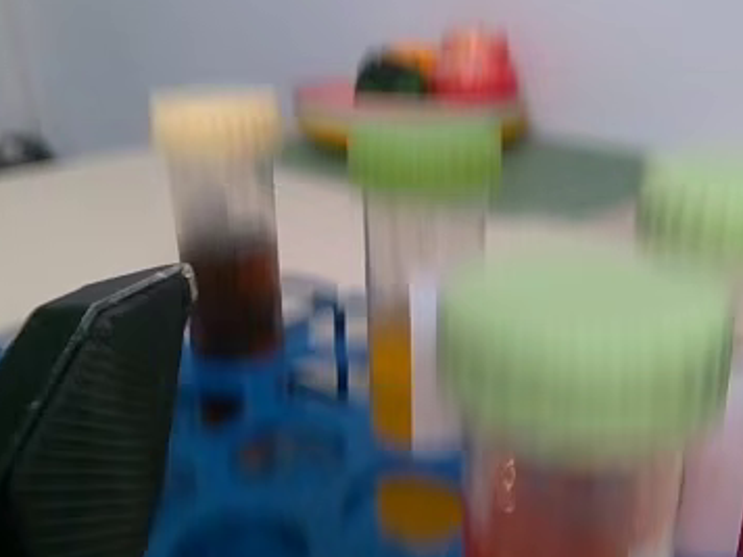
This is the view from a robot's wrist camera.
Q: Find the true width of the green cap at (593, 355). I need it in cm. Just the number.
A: 3.1
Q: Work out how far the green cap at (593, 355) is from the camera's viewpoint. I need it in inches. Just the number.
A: 3.3
